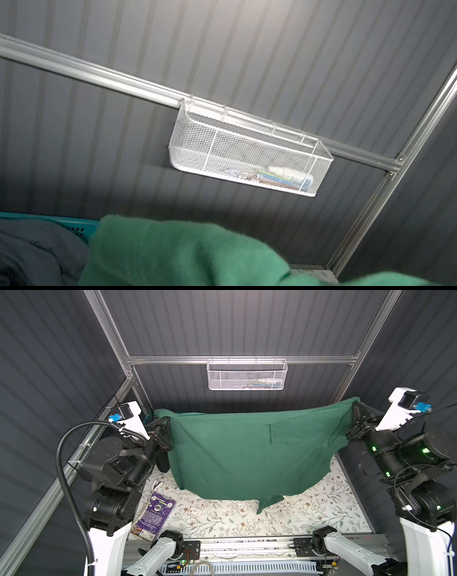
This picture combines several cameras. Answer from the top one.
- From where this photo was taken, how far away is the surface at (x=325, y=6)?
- 60.6 cm.
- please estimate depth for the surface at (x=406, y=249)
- 83.7 cm.
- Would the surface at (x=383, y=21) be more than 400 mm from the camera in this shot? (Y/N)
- Y.
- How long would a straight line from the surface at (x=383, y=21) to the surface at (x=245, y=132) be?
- 43.6 cm.
